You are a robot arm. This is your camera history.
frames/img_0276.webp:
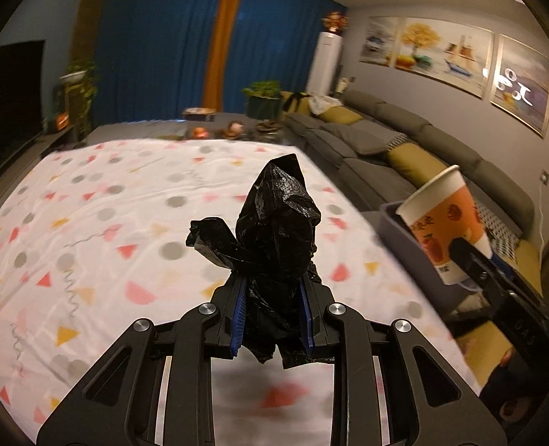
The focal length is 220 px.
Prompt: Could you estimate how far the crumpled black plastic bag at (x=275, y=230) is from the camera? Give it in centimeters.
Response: 8.9

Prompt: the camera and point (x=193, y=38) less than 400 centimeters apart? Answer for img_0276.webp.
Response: yes

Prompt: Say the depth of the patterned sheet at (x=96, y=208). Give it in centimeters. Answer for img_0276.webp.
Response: 26.3

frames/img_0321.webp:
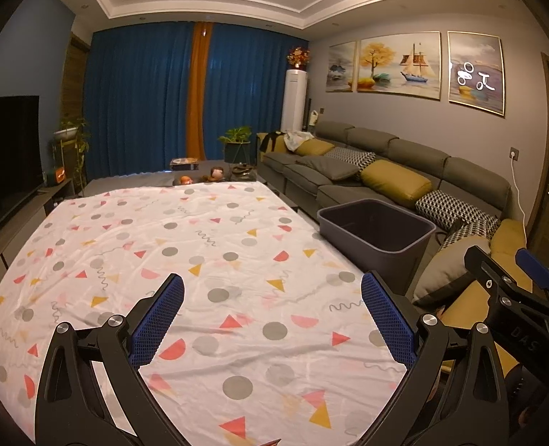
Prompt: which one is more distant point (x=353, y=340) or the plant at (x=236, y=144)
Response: plant at (x=236, y=144)

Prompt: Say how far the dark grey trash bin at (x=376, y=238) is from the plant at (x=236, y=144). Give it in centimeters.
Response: 116.2

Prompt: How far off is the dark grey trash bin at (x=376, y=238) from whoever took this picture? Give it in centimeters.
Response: 59.3

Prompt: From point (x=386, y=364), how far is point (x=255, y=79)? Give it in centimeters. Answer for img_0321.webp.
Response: 370.7

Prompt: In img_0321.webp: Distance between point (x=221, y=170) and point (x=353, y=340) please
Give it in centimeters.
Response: 145.2

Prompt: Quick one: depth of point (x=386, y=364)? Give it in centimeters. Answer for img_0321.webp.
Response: 21.4

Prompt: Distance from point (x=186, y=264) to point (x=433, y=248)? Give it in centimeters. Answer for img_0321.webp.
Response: 117.0

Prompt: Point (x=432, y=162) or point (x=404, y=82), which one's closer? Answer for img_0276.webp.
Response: point (x=432, y=162)

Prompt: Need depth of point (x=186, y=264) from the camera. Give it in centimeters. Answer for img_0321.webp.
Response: 36.3

